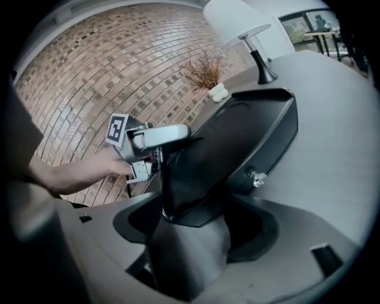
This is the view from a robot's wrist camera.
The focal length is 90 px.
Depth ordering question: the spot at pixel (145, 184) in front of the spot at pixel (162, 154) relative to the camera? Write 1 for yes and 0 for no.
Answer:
0
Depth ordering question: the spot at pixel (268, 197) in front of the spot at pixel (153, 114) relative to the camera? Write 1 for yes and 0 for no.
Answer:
1
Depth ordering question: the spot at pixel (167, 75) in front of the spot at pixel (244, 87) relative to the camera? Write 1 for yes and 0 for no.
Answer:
0
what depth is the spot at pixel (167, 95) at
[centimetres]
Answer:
56.1 cm
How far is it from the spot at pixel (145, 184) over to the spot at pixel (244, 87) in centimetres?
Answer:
79.6 cm
